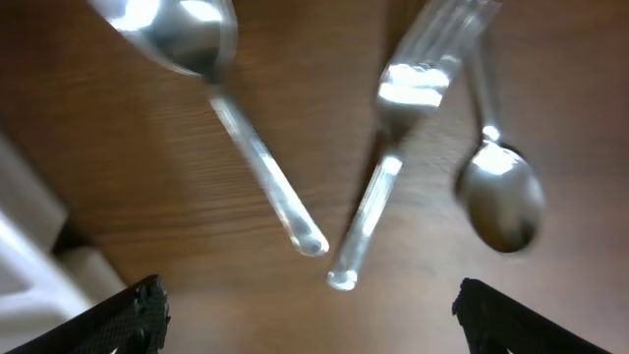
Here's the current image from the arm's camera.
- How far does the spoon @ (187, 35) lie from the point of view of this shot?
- It's about 14 centimeters away.
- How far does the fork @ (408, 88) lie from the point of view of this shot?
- It's about 15 centimeters away.
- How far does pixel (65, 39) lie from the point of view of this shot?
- It's about 14 centimeters away.
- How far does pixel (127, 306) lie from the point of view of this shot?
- It's about 7 centimeters away.
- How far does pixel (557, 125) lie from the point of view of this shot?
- It's about 16 centimeters away.
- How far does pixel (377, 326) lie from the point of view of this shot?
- It's about 26 centimeters away.
